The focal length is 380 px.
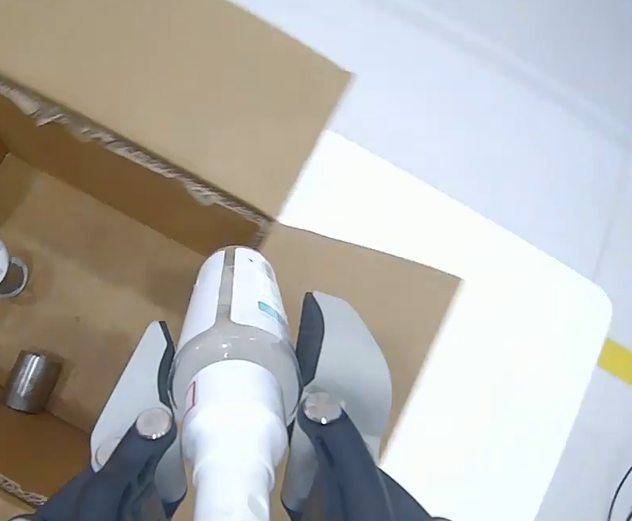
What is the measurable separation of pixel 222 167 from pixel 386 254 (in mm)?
124

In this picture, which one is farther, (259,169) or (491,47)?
(491,47)

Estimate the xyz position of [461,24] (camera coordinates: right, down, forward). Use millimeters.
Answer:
(487, -794, 1438)

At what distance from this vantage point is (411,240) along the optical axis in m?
0.463

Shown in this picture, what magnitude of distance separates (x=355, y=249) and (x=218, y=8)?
8.11 inches

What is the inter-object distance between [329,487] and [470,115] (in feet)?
4.758

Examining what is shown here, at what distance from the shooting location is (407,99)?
51.32 inches

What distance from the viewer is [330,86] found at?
0.293m

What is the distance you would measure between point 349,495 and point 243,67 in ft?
0.923

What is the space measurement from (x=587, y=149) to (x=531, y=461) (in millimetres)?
1334

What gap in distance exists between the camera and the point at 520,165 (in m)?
1.350

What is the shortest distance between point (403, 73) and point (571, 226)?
2.368ft

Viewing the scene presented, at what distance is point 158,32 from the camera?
268 millimetres

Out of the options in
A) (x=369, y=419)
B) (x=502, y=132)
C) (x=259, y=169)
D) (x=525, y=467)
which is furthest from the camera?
(x=502, y=132)

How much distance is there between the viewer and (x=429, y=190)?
48.5 cm

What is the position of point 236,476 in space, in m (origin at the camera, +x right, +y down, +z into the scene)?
(-0.016, 0.044, 0.071)

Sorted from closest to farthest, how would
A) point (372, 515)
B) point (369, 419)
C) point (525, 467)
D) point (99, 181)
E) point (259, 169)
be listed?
point (372, 515) < point (369, 419) < point (259, 169) < point (99, 181) < point (525, 467)

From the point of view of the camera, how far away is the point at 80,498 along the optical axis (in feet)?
0.201

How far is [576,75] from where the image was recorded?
59.52 inches

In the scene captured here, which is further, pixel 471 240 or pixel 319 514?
pixel 471 240

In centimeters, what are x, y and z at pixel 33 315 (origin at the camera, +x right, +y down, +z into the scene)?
(-27.9, 5.4, 33.6)

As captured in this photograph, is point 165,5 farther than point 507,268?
No

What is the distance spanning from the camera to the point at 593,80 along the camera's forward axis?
152.5 centimetres
